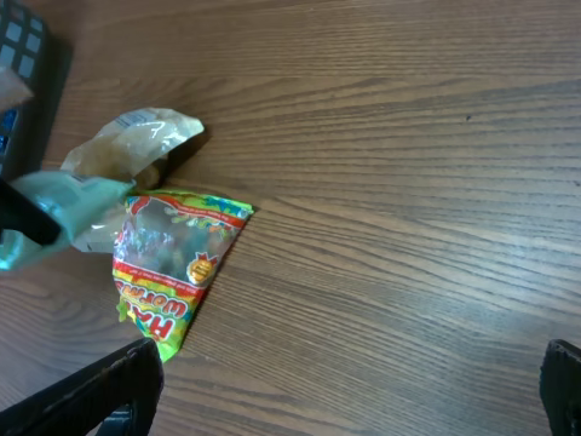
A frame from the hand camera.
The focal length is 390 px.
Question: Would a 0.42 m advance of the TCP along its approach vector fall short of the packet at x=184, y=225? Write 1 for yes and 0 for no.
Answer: 0

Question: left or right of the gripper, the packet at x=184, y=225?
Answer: Left

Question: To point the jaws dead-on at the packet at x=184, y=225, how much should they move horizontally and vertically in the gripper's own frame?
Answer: 0.153 m left and 0.088 m down

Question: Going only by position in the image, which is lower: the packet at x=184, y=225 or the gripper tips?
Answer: The gripper tips

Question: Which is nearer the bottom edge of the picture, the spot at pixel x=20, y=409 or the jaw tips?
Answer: The spot at pixel x=20, y=409

